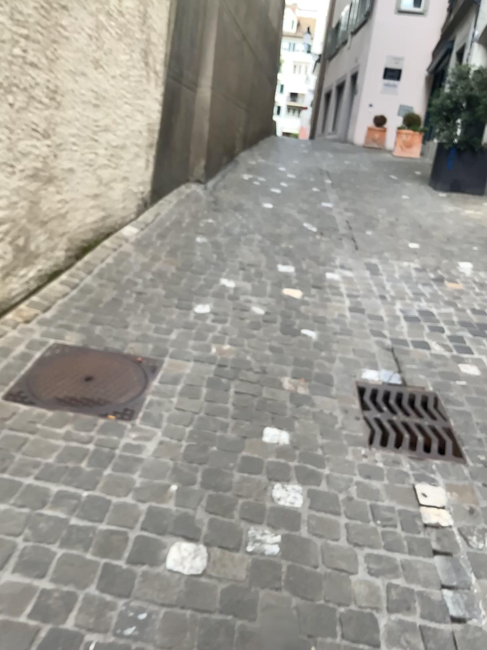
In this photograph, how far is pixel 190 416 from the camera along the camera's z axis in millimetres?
2098

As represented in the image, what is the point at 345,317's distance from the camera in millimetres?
3182

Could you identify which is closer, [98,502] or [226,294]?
[98,502]

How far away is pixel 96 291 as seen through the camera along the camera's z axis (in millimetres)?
3027

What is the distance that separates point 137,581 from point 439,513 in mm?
1001

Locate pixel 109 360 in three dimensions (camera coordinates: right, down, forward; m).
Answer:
(-0.58, 0.19, 2.40)

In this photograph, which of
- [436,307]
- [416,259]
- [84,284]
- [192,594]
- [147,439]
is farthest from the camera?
[416,259]

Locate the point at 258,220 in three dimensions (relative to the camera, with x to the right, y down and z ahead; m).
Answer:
(0.14, -0.85, 4.82)

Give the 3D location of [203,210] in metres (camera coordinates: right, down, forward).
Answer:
(-0.35, -0.96, 4.90)

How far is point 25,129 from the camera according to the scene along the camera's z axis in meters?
2.46

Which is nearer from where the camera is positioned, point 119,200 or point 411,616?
point 411,616

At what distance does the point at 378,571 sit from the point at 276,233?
331 cm

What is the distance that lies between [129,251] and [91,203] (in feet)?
1.42

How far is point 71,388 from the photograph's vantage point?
2160mm

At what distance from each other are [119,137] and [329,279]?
67.7 inches

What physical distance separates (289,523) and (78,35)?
2.65m

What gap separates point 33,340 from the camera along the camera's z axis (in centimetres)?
249

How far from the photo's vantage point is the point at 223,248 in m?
3.98

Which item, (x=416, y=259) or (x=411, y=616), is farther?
(x=416, y=259)

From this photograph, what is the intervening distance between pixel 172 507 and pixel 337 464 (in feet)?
2.08

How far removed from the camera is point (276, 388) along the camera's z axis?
2365 millimetres

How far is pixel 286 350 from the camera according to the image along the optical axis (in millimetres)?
2705

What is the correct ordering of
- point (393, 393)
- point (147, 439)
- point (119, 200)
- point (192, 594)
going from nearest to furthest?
point (192, 594)
point (147, 439)
point (393, 393)
point (119, 200)
